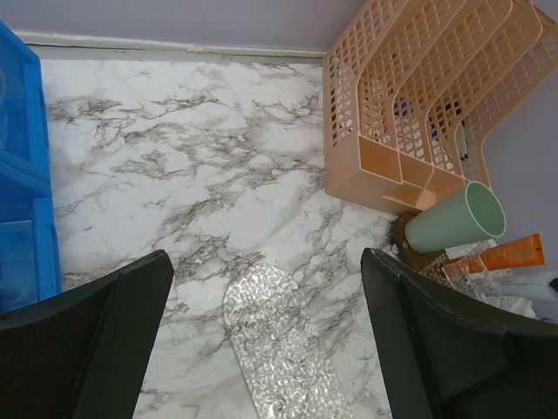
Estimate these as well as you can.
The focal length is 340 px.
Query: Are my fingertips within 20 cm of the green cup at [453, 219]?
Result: no
